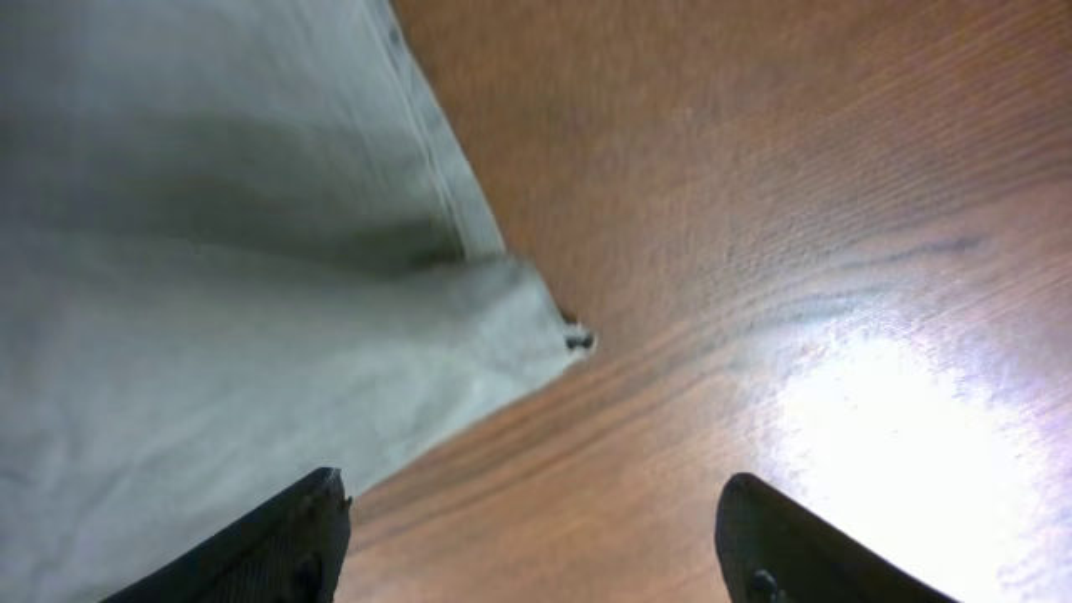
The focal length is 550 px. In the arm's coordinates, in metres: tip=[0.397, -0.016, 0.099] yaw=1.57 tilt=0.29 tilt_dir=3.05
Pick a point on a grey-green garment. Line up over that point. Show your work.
Grey-green garment: pixel (277, 315)
Where the gripper would land: (524, 353)
Gap right in the image ≈ -0.085 m
Gap up in the image ≈ 0.016 m
Image right, in the arm's axes = (cos(yaw), sin(yaw)) = (cos(1.57), sin(1.57)) = (0.001, 1.000)
Image up, in the arm's axes = (-sin(yaw), cos(yaw)) = (-1.000, 0.001)
Move = gap right × image right + gap up × image up = -0.085 × (0.001, 1.000) + 0.016 × (-1.000, 0.001) = (-0.016, -0.085) m
Goal = tip + move = (0.397, -0.016) + (-0.016, -0.085) = (0.381, -0.101) m
Length of the move = √((-0.016)² + (-0.085)²) = 0.086 m
Lined up before the move (within 0.02 m)? 0.086 ≥ 0.02, so no
